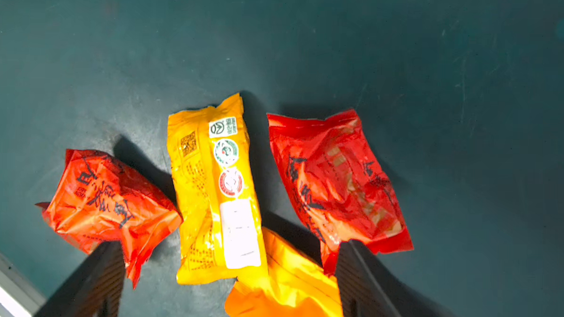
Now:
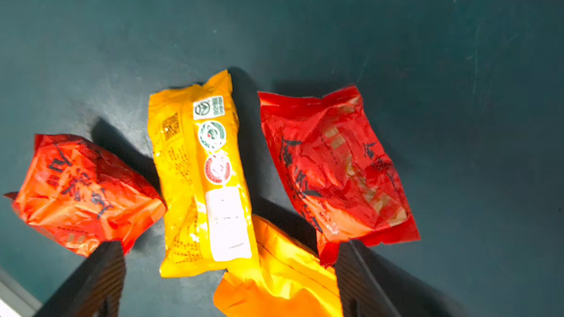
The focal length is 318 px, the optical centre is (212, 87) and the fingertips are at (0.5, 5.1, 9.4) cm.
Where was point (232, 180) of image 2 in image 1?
[243, 193]
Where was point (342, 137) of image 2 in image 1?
[343, 156]
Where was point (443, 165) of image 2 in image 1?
[435, 182]
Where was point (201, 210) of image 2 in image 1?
[216, 220]
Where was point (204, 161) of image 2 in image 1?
[219, 176]
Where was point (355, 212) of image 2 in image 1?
[355, 224]
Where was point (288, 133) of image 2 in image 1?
[294, 151]
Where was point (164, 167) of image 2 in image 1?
[181, 181]
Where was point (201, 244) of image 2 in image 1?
[216, 252]
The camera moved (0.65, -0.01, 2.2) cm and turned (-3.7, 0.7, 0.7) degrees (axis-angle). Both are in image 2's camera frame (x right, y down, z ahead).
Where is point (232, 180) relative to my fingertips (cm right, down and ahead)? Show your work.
In image 1: (243, 193)
Lens distortion: small, but non-square pixels can throw off triangulation
Depth ≈ 16.9 cm
Right of the camera ≈ 1.1 cm
Down from the camera ≈ 4.6 cm
From the fingertips = (right, down, depth) - fingertips = (1.1, 4.6, 16.9) - (0.5, 5.1, 9.4) = (0.6, -0.5, 7.5) cm
Is that point where the fingertips would close? no
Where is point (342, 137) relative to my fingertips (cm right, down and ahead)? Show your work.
In image 1: (343, 156)
Lens distortion: small
With the camera's turn undone = (343, 156) rotated by (3.7, -0.7, -0.7) degrees = (338, 133)
Disparity in x = 338 - 342 = -4 px, too small to triangulate
Depth ≈ 16.5 cm
Right of the camera = (x - centre x) * depth / focal length = (342 - 212) * 16.5 / 318 = 6.7 cm
Down from the camera = (y - centre y) * depth / focal length = (137 - 87) * 16.5 / 318 = 2.6 cm
From the fingertips = (right, down, depth) - fingertips = (6.7, 2.6, 16.5) - (0.5, 5.1, 9.4) = (6.2, -2.5, 7.1) cm
Is that point where the fingertips would close? no
